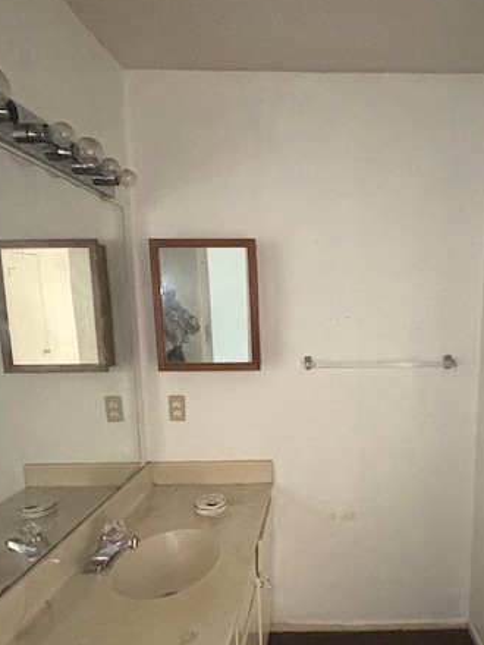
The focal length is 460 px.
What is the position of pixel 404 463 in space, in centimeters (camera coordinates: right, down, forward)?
(74, 65, 191)

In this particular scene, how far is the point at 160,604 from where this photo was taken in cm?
119

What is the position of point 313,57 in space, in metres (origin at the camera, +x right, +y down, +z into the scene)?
(0.30, -0.96, 1.87)

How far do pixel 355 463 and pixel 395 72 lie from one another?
1625 mm

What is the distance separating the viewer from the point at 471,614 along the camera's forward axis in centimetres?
181

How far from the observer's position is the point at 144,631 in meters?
1.09

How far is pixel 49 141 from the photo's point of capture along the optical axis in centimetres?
143

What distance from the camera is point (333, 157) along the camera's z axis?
1.97 m

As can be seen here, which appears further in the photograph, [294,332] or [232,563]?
[294,332]

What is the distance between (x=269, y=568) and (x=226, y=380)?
2.85ft

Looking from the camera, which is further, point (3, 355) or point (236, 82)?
point (236, 82)

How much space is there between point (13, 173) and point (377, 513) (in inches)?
71.0

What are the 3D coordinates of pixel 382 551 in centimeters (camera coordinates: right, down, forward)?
(65, 108, 192)

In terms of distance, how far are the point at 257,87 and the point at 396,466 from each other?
1.69 m

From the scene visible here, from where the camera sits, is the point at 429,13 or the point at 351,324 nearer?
the point at 429,13

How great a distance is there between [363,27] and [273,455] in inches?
64.1

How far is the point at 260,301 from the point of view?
6.58ft

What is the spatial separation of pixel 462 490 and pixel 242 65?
6.54ft

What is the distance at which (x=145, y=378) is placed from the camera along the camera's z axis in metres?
2.09

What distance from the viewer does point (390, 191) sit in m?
1.93

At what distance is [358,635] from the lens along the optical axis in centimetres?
189
